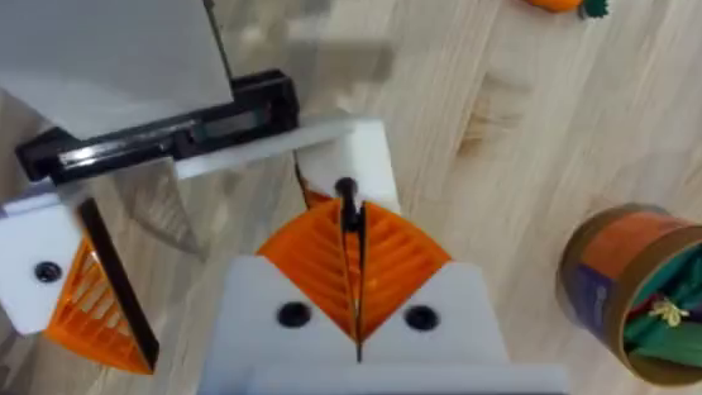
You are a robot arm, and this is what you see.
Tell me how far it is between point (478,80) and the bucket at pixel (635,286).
20.2 cm
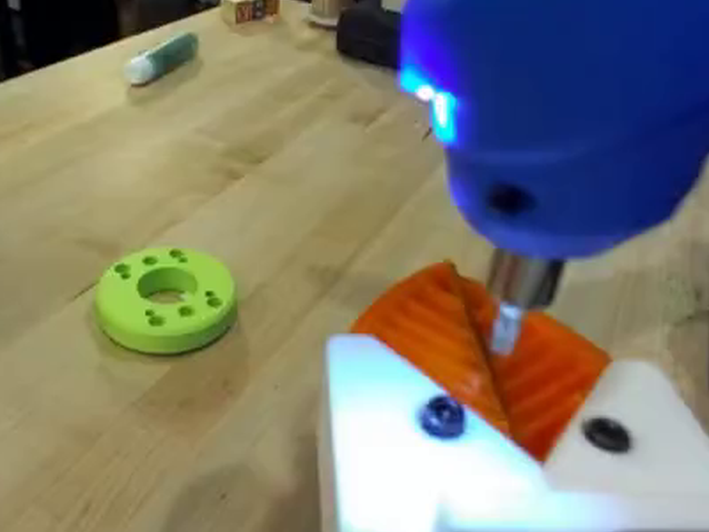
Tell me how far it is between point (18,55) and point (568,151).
315.8 cm
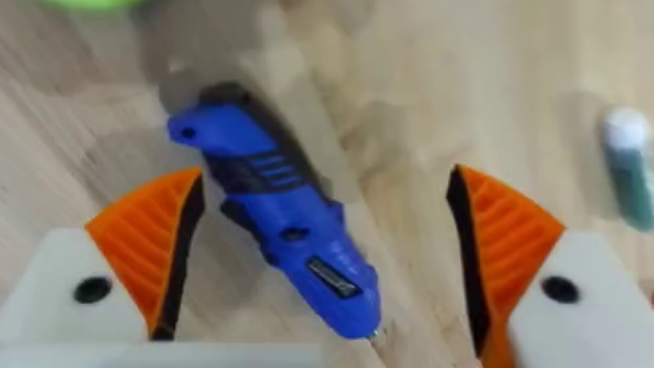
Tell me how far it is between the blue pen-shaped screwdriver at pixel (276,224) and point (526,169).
22.1 cm
